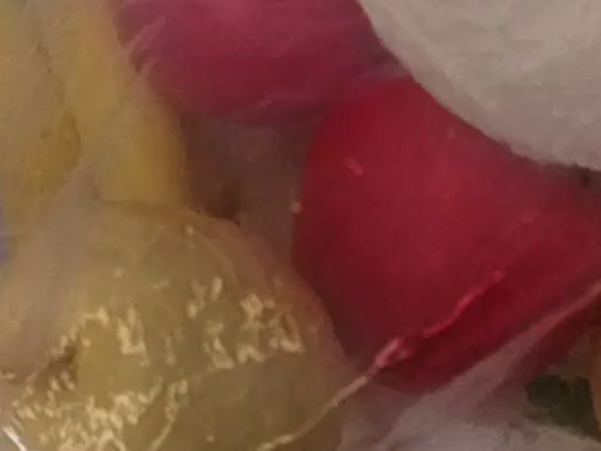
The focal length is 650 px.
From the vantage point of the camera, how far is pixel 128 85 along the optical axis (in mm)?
141

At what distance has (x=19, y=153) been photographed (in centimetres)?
14.3

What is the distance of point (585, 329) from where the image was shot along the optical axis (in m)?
0.121

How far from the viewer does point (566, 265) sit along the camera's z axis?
4.51 inches

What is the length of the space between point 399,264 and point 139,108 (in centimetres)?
6.6

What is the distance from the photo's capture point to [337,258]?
128 mm

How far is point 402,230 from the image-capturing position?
12.1 centimetres

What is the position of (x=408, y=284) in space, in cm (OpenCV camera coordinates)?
(2.1, 1.1, 12.2)

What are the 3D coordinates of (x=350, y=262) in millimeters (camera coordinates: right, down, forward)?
(10, 7, 126)

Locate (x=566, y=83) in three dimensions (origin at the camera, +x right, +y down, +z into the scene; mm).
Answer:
(42, -23, 95)

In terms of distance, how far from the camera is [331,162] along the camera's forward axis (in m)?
0.130

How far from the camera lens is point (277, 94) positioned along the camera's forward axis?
0.456ft

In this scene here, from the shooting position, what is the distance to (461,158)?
0.382ft
